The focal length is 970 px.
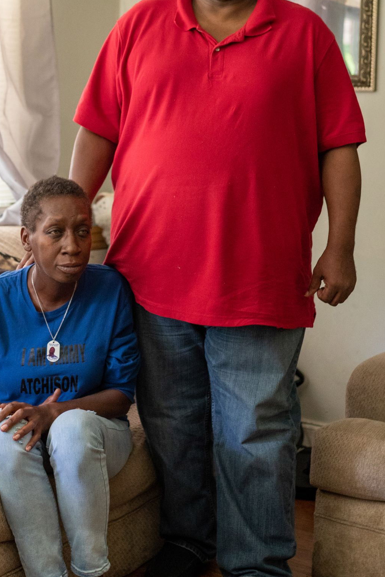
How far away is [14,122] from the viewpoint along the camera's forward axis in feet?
11.5

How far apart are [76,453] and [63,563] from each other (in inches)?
9.1

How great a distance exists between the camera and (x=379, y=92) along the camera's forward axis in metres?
3.54

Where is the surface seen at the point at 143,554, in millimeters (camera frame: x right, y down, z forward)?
(-124, 662, 2532)

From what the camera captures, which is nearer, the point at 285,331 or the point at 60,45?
the point at 285,331

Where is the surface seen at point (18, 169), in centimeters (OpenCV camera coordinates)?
(-63, -43, 350)

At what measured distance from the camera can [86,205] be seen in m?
2.17

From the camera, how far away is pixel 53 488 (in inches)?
86.2

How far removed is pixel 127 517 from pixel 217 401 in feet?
1.32

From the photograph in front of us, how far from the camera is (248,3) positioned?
7.21 ft

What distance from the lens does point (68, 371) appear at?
87.3 inches

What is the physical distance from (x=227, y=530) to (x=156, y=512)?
28 centimetres

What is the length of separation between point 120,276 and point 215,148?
39 centimetres

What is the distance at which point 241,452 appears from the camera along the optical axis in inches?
88.6

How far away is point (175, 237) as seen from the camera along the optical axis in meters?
2.19

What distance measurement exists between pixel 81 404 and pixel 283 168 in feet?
2.25

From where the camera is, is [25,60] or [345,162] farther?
[25,60]

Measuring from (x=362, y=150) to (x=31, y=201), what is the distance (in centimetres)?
176

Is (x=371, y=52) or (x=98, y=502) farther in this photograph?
(x=371, y=52)

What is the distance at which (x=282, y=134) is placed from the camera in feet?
7.02

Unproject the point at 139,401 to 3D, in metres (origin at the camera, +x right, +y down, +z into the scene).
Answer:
(-0.13, 0.27, 2.42)
